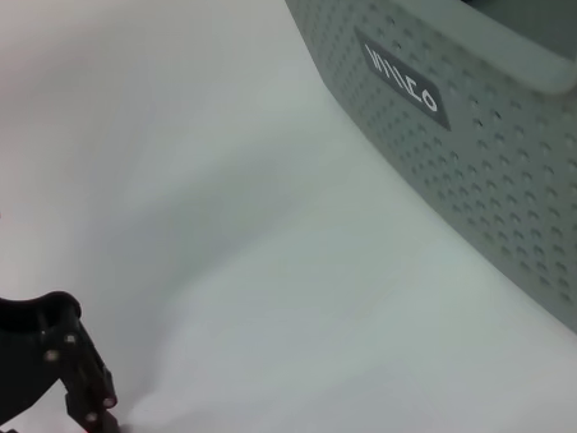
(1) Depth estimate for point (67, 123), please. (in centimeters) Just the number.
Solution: 52.9
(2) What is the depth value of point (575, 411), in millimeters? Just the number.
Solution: 289
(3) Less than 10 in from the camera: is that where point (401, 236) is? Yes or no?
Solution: no
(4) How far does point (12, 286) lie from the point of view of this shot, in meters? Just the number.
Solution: 0.454
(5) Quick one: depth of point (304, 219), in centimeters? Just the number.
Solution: 40.0
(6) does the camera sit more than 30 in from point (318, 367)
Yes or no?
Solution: no
